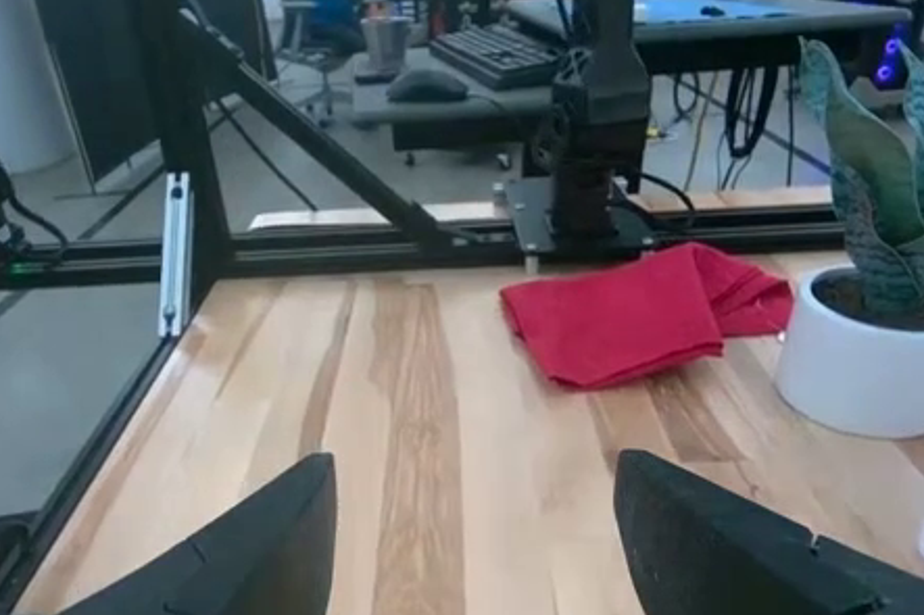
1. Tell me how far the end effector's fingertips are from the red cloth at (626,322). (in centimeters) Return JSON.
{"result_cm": 43.0}
